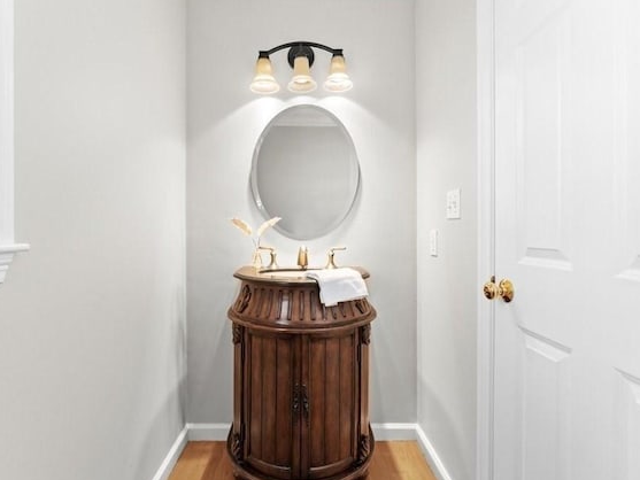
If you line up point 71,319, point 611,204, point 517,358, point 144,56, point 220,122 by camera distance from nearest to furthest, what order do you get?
point 611,204 < point 71,319 < point 517,358 < point 144,56 < point 220,122

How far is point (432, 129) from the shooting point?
6.15ft

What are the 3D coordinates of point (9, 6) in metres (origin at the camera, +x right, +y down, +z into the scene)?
(-0.65, -0.49, 0.79)

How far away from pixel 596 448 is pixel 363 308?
0.90 metres

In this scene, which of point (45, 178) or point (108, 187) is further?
point (108, 187)

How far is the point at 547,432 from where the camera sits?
108 centimetres

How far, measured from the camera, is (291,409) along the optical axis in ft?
5.06

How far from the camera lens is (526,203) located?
1.16 metres

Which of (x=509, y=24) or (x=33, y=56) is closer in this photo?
(x=33, y=56)

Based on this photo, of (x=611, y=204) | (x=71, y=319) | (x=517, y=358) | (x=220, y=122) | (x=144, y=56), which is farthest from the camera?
(x=220, y=122)

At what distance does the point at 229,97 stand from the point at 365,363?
1513 millimetres

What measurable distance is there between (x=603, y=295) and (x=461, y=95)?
950 mm

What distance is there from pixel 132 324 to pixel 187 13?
5.40 feet

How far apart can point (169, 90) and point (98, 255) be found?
0.97 metres

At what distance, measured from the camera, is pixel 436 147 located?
1.83 meters

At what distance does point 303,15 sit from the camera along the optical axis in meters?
2.07

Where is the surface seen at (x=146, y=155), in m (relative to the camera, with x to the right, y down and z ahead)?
(-0.69, -0.34, 1.53)

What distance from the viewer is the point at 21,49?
0.84 metres

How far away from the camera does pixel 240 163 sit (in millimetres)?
2076

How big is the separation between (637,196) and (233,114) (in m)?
1.77

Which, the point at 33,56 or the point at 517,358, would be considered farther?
the point at 517,358

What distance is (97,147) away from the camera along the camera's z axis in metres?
1.15

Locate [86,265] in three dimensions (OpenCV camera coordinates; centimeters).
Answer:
(-68, 7, 111)
